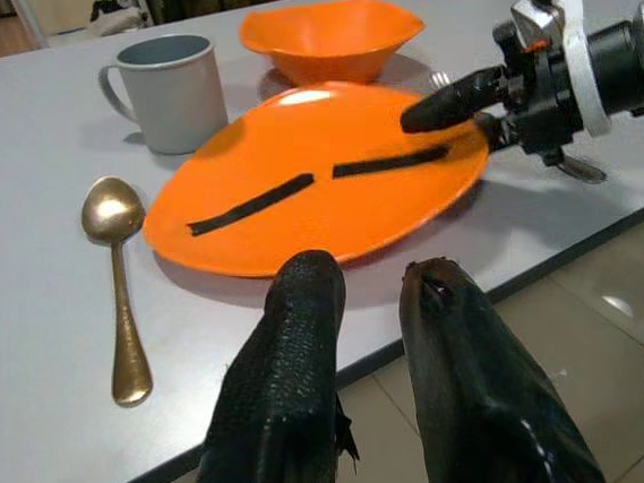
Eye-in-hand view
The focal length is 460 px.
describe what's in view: A tilted orange plate with two black strips on it is at a second black gripper on a light table, with an orange bowl, a grey mug and a gold-toned spoon nearby.
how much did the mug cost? can't tell from a photo
Is the spot at pixel (458,350) nearer to the camera than the silver utensil at (580,169), or the other way round? spot at pixel (458,350)
Checking: how far is the silver utensil at (580,169) from the spot at pixel (409,37), in centimeters? Round it. Leave out the unit. 21
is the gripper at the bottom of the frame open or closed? open, slightly
